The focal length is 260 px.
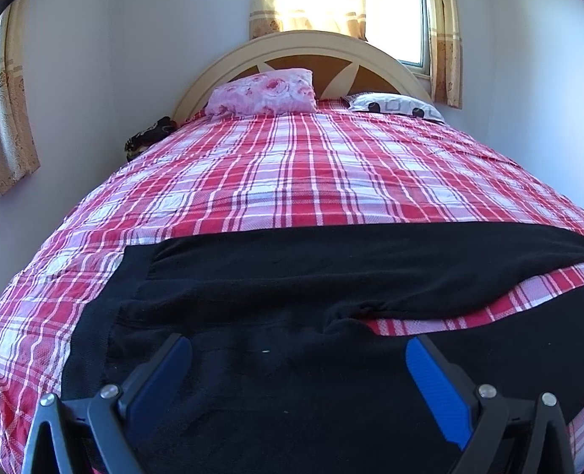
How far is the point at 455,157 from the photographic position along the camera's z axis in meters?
0.671

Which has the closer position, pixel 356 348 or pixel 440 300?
pixel 356 348

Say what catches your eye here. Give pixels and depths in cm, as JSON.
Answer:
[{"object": "white patterned pillow", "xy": [394, 105], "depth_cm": 127.5}, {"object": "pink pillow", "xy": [263, 92], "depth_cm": 113.0}]

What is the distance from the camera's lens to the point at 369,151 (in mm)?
641

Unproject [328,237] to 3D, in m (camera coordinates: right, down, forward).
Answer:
(0.045, 0.001, 0.311)

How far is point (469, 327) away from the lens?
191 mm

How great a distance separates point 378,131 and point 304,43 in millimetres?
1056

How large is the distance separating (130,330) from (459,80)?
2.184 meters

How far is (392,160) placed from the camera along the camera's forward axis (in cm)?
57.9

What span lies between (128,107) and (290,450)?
2.214 metres

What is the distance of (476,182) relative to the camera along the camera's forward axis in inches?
19.45

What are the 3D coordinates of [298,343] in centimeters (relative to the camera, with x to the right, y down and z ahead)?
(0.4, 7.9, 18.1)

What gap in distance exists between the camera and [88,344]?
0.535 feet

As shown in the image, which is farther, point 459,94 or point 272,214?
point 459,94

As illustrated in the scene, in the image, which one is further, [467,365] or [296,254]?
[296,254]

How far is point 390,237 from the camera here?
1.013ft

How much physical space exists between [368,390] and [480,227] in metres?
0.305

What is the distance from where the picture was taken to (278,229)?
326 mm
